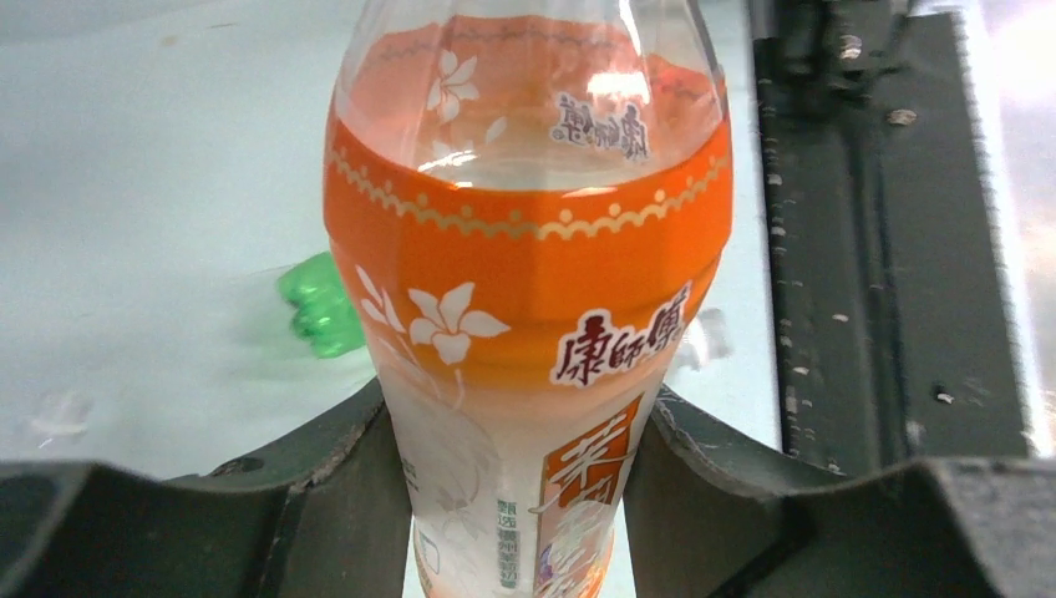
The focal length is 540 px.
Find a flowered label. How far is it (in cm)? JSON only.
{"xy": [584, 130], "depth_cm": 6.4}
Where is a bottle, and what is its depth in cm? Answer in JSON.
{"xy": [529, 180], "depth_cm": 6.2}
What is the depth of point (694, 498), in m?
0.08
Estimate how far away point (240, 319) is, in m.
0.36
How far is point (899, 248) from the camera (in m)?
0.31
